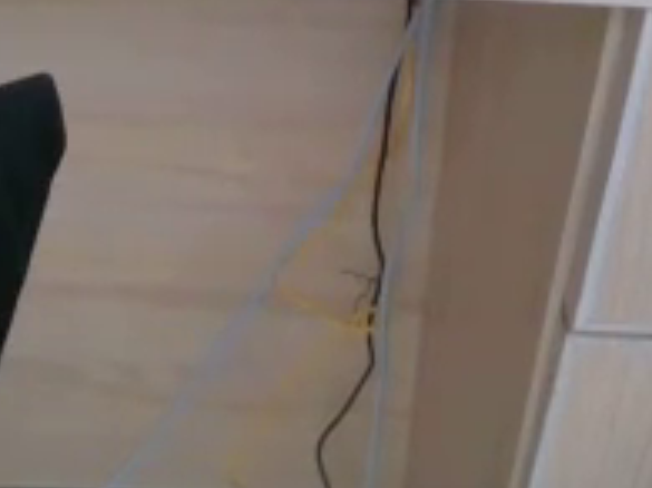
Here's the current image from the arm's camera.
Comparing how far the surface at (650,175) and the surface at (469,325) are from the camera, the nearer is the surface at (650,175).
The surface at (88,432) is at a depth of 118 centimeters.
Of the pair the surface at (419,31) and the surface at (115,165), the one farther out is the surface at (115,165).
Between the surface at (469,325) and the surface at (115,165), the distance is 43 centimeters.
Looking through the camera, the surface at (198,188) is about 94 centimeters away.
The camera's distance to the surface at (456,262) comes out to 71 centimeters.
